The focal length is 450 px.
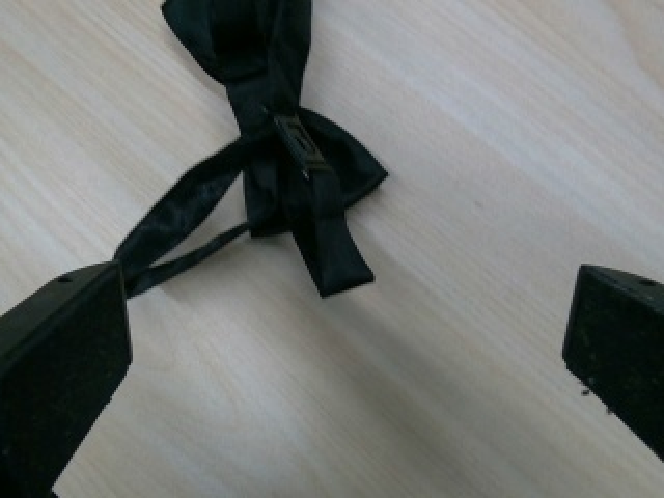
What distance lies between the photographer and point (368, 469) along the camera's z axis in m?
0.148

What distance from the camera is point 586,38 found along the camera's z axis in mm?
158

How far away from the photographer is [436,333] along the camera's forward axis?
0.496ft

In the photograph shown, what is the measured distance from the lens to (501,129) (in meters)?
0.156

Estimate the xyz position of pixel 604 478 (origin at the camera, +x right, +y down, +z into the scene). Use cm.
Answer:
(8.4, 7.1, 14.4)

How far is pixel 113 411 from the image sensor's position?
15.3 cm

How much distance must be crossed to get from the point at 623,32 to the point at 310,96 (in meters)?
0.108

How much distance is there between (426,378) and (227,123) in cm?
11.2

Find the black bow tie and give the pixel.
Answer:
(283, 146)

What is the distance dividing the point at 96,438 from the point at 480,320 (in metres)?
0.138

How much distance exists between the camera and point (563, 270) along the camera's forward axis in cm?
15.1

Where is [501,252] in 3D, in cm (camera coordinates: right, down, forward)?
(5.6, 0.1, 15.3)

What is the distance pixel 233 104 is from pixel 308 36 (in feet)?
0.122

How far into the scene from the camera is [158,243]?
14.7 cm

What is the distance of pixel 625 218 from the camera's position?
15.1cm
